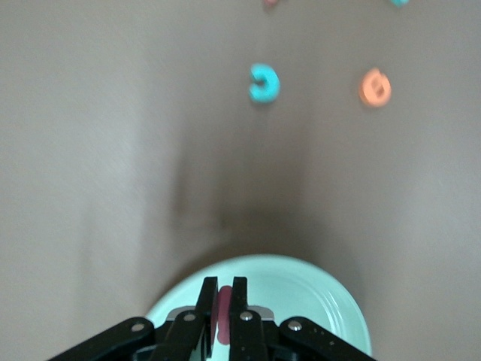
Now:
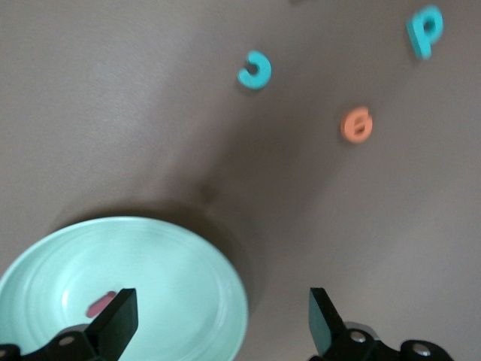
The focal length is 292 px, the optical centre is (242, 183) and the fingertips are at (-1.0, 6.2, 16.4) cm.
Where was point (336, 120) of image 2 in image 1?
[354, 93]
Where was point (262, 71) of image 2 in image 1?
[270, 80]
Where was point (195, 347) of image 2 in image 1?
out of view
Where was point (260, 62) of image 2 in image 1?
[265, 74]
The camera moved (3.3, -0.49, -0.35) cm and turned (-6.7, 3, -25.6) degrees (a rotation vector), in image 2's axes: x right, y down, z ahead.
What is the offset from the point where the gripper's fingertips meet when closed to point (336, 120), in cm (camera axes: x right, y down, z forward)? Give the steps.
Same point in image 1: (354, 93)
Lens distortion: small
Without the rotation = (354, 93) rotated by (6.7, -3, 25.6) degrees = (376, 113)
Shift in x = 376 − 336 = 40 px
Pixels from centre = 376 − 242 = 134 px
Depth = (focal length × move right − pixels from centre × move ahead) / shift = (292 × 3.3 − 134 × (-0.35)) / 40 = (963.6 − (-46.9)) / 40 = 1010.5 / 40 = 25.3 cm
Right of the camera = (x − centre x) × depth / focal length = (336 − 242) × 25.3 / 292 = 8.1 cm
Down from the camera = (y − centre y) × depth / focal length = (120 − 183) × 25.3 / 292 = -5.5 cm
From the fingertips = (right, down, depth) − fingertips = (8.1, -5.5, 25.3) − (-1.0, 6.2, 16.4) = (9.1, -11.7, 8.9) cm
Would the fingertips close on that exact spot? no
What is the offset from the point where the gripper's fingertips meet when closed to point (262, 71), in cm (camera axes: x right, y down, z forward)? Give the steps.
Same point in image 1: (270, 80)
Lens distortion: small
Without the rotation = (270, 80) rotated by (6.7, -3, 25.6) degrees = (307, 62)
Shift in x = 307 − 262 = 45 px
Pixels from centre = 307 − 242 = 65 px
Depth = (focal length × move right − pixels from centre × move ahead) / shift = (292 × 3.3 − 65 × (-0.35)) / 45 = (963.6 − (-22.75)) / 45 = 986.35 / 45 = 21.9 cm
Right of the camera = (x − centre x) × depth / focal length = (262 − 242) × 21.9 / 292 = 1.5 cm
Down from the camera = (y − centre y) × depth / focal length = (71 − 183) × 21.9 / 292 = -8.4 cm
From the fingertips = (right, down, depth) − fingertips = (1.5, -8.4, 21.9) − (-1.0, 6.2, 16.4) = (2.5, -14.6, 5.5) cm
Would the fingertips close on that exact spot? no
